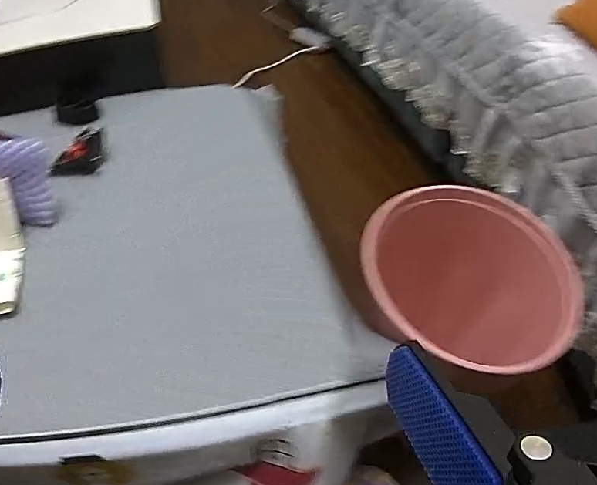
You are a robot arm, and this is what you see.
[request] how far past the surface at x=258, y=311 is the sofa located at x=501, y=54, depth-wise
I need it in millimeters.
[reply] roughly 288 millimeters
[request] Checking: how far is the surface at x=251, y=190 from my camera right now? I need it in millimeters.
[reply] roughly 470 millimeters
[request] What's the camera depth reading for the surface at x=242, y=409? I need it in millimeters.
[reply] roughly 311 millimeters
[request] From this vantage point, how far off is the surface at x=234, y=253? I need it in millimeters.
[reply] roughly 411 millimeters
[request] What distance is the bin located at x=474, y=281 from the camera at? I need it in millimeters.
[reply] roughly 605 millimeters
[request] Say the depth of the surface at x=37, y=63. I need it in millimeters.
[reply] roughly 517 millimeters
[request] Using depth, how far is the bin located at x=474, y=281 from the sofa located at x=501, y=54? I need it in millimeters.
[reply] roughly 352 millimeters
